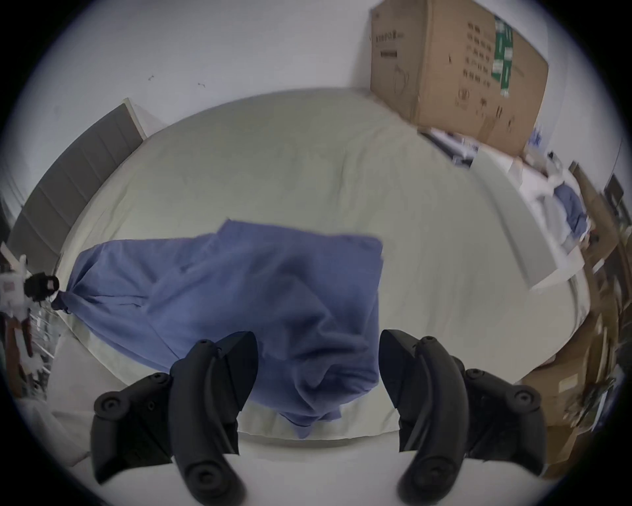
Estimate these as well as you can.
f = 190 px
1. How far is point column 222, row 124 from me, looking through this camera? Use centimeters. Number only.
47.9
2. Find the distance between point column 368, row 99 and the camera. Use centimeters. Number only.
55.7
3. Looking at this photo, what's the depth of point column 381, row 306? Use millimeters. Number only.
166
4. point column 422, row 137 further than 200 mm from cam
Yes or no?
Yes
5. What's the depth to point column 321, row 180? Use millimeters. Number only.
261
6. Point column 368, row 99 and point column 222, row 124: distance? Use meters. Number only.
0.553
